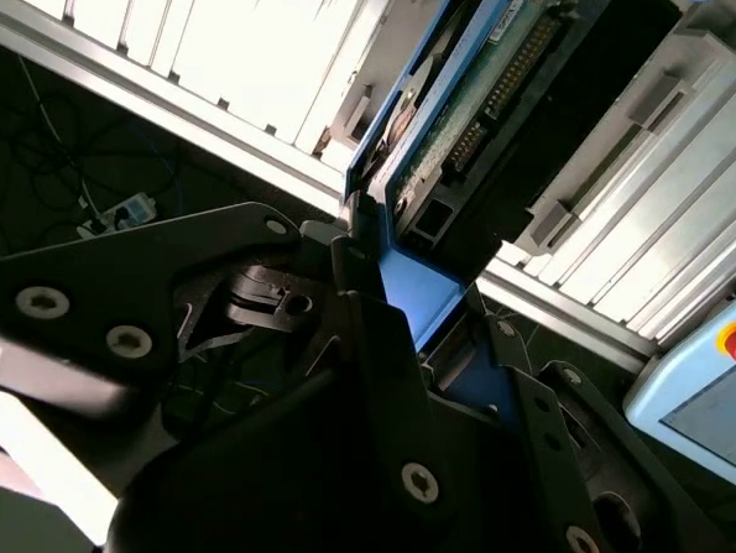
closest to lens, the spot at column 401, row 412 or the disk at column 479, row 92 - the spot at column 401, row 412
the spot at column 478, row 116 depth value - 11.9 centimeters
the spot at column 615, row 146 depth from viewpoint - 36.6 centimeters
